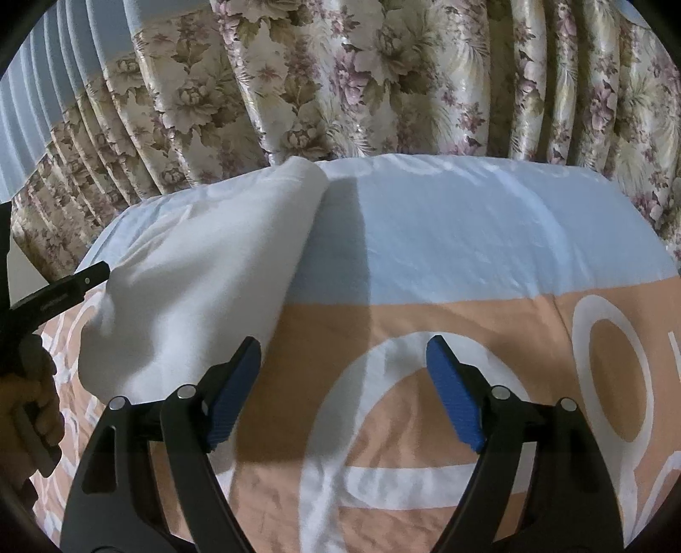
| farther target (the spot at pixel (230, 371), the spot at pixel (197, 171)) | the spot at pixel (197, 171) |
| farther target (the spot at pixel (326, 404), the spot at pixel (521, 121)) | the spot at pixel (521, 121) |
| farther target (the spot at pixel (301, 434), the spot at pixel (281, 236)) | the spot at pixel (281, 236) |
